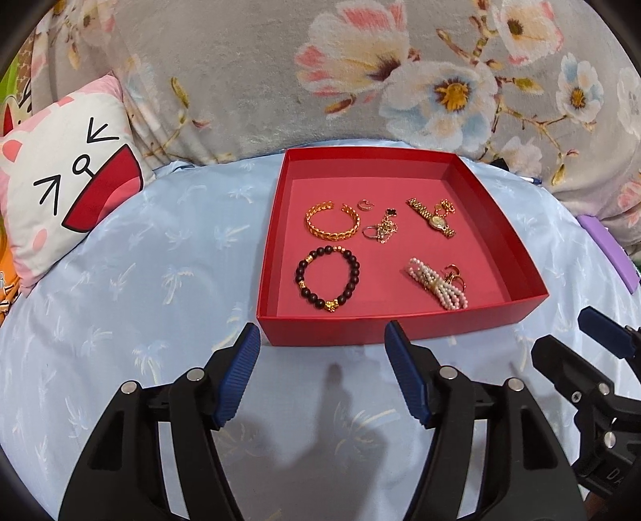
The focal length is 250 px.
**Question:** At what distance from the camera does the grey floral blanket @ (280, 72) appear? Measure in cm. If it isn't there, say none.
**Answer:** 30.8

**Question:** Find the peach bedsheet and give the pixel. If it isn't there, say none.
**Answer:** none

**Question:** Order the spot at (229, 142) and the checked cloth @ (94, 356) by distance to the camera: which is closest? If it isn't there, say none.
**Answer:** none

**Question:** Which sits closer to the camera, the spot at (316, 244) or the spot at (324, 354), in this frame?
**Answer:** spot at (324, 354)

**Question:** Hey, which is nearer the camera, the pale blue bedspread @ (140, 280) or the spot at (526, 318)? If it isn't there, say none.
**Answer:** spot at (526, 318)

